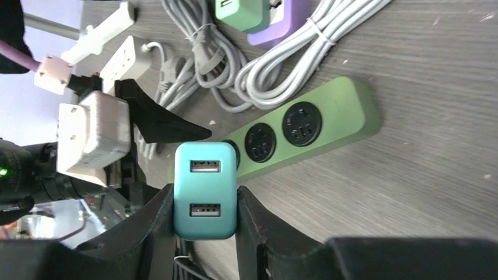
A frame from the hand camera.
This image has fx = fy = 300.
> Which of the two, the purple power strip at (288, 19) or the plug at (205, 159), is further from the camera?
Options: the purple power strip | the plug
the purple power strip
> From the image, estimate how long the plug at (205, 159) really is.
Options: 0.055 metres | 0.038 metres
0.038 metres
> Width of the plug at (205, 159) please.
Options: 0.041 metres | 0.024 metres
0.024 metres
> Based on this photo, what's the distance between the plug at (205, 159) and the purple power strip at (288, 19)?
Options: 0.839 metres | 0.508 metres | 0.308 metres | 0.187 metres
0.187 metres
